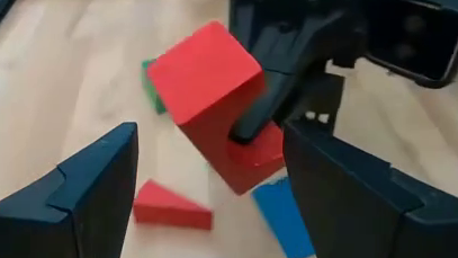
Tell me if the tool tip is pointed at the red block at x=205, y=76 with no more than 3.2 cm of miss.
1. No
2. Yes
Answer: 2
